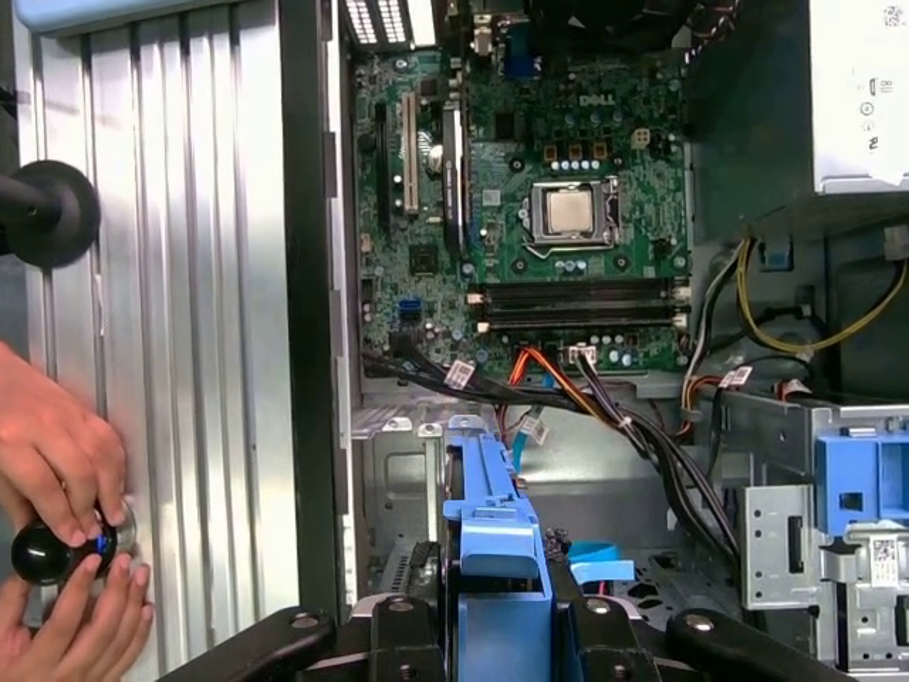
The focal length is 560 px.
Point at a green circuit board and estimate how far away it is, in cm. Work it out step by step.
Location: (565, 127)
Edge pixels: (358, 215), (685, 209)
Apparent size = √((685 − 358)² + (215 − 209)²) = 327 px
Actual size ≈ 24.2 cm
Depth = focal length × actual size / apparent size = 560 × 24.2 / 327 = 41.4 cm
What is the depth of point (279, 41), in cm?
26.4
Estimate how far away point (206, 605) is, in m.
0.45
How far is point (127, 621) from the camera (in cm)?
42.5
